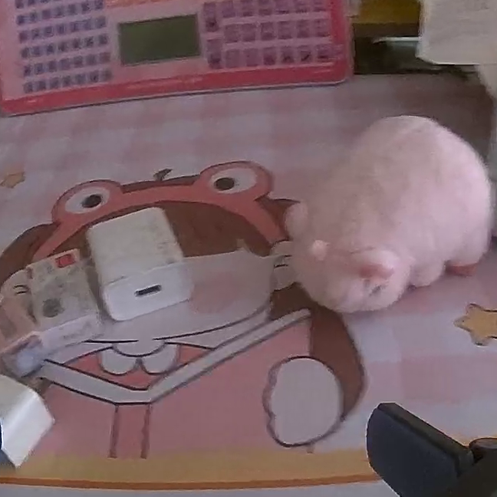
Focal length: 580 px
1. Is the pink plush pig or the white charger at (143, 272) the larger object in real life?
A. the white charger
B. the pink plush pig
B
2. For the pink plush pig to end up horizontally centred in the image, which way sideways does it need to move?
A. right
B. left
B
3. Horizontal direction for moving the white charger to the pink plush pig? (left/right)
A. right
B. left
A
